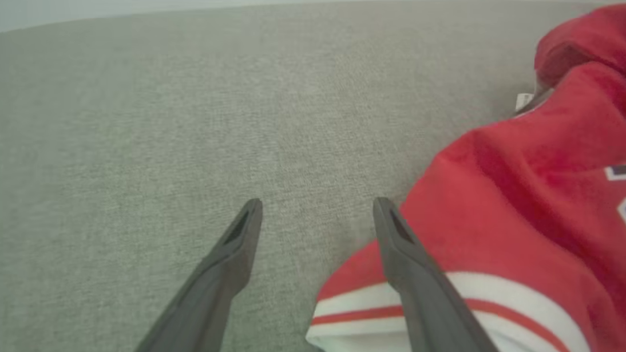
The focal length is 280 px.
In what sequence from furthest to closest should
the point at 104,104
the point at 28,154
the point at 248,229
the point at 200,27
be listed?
the point at 200,27 > the point at 104,104 > the point at 28,154 > the point at 248,229

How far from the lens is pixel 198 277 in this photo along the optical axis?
2.84 inches

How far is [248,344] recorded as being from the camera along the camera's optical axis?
0.364 ft

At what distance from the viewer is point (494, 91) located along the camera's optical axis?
21.6 cm

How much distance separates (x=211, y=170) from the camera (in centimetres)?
15.7

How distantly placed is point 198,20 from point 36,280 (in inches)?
10.15

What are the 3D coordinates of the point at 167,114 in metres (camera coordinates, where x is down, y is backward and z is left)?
(-0.040, -0.184, 0.095)

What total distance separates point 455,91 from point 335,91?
3.64 inches

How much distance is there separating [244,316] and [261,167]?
79 millimetres

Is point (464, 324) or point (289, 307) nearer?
point (464, 324)

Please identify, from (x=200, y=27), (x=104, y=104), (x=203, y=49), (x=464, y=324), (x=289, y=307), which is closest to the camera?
(x=464, y=324)

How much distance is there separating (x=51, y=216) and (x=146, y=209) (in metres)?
0.050

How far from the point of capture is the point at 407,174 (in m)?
0.162

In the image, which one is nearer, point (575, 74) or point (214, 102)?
point (575, 74)

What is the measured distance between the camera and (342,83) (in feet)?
0.692

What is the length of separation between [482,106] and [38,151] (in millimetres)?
297

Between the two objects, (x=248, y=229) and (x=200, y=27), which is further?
(x=200, y=27)

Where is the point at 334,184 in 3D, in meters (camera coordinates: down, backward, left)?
(0.005, -0.156, -0.012)

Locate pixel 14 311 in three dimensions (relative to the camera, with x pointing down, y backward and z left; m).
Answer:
(0.060, -0.112, 0.134)

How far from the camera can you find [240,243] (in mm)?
84

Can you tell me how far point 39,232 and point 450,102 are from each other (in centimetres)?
26.1

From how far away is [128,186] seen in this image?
15.0 centimetres

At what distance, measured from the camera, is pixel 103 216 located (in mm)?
139
